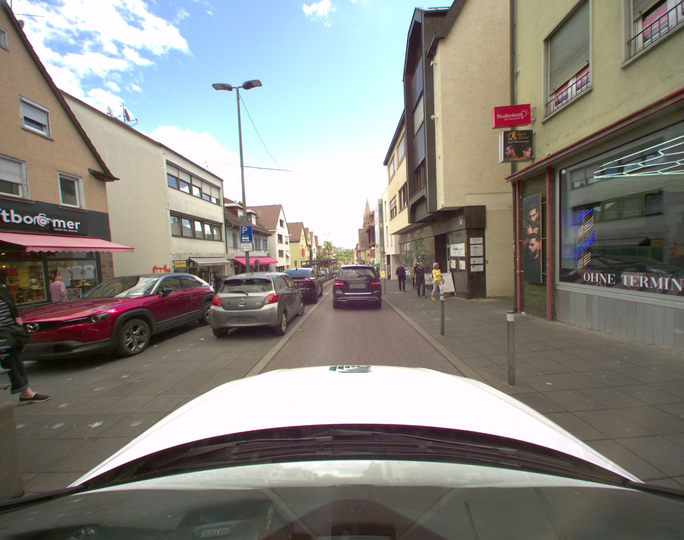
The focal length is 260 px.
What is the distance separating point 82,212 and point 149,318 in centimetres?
1119

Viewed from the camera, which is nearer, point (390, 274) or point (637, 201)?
point (637, 201)

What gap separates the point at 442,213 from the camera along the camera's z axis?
1167 cm

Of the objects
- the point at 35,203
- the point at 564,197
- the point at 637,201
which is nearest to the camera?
the point at 564,197

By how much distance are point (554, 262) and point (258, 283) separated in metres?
6.74

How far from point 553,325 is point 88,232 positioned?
713 inches

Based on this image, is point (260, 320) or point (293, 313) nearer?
point (260, 320)

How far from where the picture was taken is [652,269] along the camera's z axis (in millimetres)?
4168

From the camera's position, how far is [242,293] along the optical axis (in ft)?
18.6

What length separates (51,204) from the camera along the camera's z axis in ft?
35.1

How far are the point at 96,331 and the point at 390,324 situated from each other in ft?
19.9

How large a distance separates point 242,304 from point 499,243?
9.70 meters

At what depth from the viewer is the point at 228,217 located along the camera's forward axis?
26.3m

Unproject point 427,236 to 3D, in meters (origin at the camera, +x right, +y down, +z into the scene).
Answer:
(4.65, -1.82, 14.75)

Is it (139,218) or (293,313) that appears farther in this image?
(139,218)

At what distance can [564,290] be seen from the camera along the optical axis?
18.4ft

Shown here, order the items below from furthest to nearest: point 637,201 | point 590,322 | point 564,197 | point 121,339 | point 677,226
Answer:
1. point 677,226
2. point 637,201
3. point 564,197
4. point 590,322
5. point 121,339

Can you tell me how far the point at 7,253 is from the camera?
10033 millimetres

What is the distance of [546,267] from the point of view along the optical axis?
19.4ft

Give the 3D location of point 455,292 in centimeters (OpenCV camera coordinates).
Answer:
(487, 106, 1144)

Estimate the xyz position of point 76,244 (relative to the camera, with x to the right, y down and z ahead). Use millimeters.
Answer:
(-10847, -940, 10270)

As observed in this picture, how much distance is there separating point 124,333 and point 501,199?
12103 mm

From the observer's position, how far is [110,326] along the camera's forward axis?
442cm
